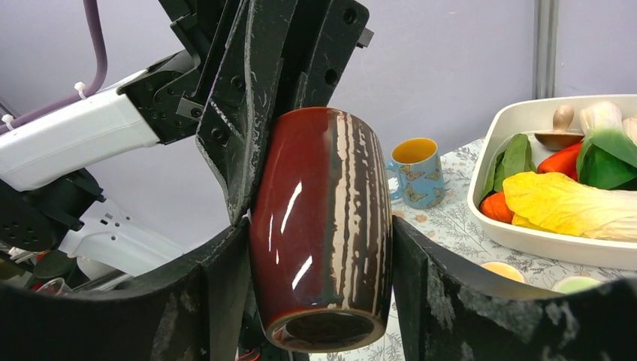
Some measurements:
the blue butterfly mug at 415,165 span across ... 8.2 cm
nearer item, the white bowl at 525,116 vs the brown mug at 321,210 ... the brown mug
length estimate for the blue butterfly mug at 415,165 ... 13.5 cm
